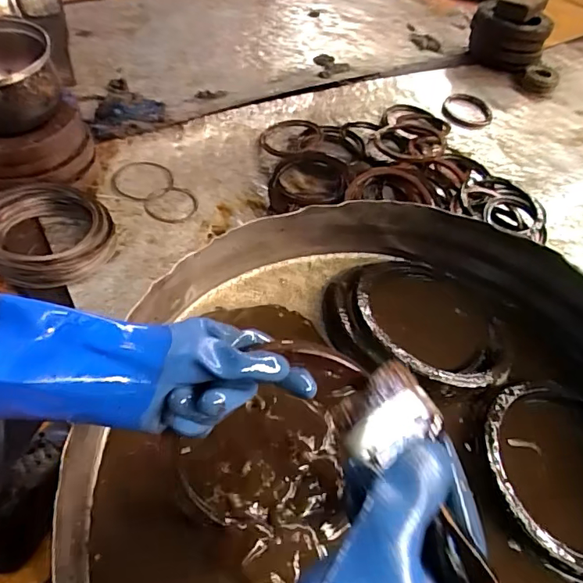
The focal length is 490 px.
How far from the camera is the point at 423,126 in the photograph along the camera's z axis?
3.889ft

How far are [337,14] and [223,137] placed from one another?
0.720 meters

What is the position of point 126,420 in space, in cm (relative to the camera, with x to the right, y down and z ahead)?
(-11.3, 8.8, 33.9)

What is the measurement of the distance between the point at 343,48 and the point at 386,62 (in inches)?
5.07

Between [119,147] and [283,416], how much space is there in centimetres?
78.3

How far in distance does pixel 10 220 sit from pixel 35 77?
250 mm

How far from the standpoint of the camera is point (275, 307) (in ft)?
1.840

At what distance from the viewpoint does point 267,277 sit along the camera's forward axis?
1.912 ft

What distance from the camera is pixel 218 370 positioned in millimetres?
334

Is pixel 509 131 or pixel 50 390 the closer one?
pixel 50 390

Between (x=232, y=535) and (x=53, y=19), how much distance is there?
114.7cm

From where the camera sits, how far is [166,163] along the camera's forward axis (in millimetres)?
1053

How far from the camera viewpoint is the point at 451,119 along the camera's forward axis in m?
1.288

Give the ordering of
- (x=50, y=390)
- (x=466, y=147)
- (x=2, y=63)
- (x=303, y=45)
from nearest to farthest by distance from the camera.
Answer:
(x=50, y=390) < (x=2, y=63) < (x=466, y=147) < (x=303, y=45)

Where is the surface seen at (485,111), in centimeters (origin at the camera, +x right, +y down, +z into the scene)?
(51.1, -47.4, 130.2)

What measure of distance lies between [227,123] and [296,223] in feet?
2.141

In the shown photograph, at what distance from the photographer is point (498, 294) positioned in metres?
0.592

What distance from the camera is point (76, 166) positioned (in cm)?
92.8

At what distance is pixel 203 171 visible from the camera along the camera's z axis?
3.498 ft

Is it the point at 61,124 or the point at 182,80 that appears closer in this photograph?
the point at 61,124

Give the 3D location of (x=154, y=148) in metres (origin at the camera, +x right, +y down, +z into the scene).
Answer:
(-0.291, -0.303, 1.051)

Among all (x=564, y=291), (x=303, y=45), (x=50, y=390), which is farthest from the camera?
(x=303, y=45)

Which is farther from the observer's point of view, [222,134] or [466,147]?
[466,147]
